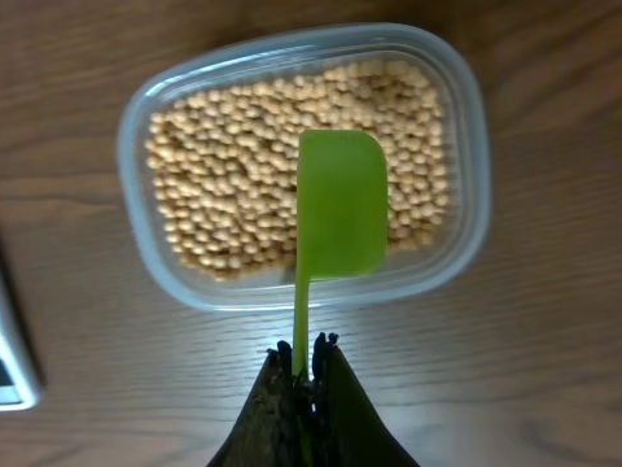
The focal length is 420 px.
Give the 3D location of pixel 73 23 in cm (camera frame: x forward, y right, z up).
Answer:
(24.9, -14.6, 12.9)

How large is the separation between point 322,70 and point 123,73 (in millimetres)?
138

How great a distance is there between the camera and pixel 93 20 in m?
0.247

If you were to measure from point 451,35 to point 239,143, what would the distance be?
5.13 inches

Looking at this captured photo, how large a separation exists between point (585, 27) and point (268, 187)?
0.602ft

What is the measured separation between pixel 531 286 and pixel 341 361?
8.50 inches

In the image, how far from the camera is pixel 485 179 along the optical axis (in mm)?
174

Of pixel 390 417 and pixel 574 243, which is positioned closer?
pixel 574 243

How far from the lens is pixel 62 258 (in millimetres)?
286

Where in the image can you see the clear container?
[468,227]

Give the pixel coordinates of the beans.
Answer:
(222, 182)

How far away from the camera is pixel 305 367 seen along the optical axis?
88 millimetres

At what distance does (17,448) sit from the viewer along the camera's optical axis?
33.0 cm

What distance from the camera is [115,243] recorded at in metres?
0.279

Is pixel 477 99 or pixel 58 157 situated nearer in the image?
pixel 477 99

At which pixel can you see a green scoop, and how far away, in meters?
(341, 201), 0.108 meters

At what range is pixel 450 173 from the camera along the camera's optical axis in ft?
0.629

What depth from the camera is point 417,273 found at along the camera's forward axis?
19.1cm

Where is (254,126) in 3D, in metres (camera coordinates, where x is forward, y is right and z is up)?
(0.201, -0.027, 0.051)

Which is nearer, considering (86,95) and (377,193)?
(377,193)
